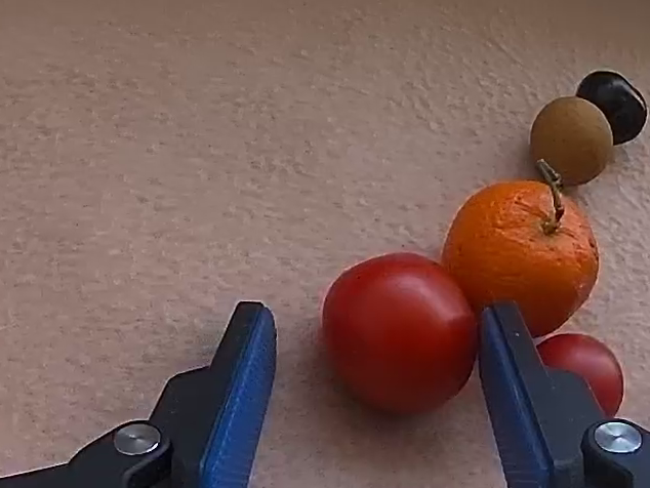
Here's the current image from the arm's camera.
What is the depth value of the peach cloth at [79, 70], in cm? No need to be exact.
15
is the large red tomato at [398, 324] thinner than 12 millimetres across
no
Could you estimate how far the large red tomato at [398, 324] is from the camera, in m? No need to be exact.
0.11
